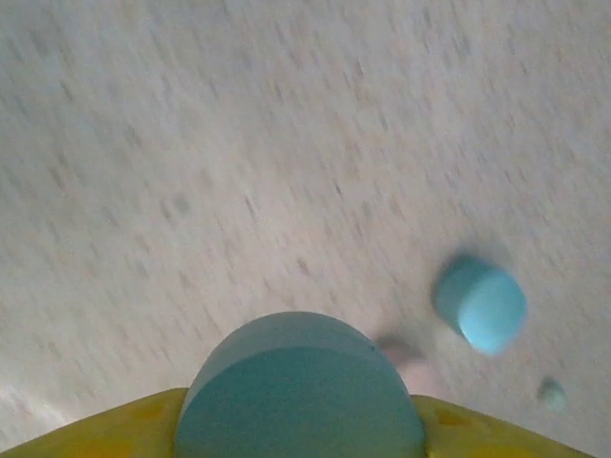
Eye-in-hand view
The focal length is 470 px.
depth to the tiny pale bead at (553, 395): 36cm
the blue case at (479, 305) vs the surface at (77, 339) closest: The surface at (77, 339)
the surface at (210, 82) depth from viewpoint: 16cm
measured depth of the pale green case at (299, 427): 7cm
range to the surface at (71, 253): 15cm
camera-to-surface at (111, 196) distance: 15cm
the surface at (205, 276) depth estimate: 18cm
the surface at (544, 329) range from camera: 33cm
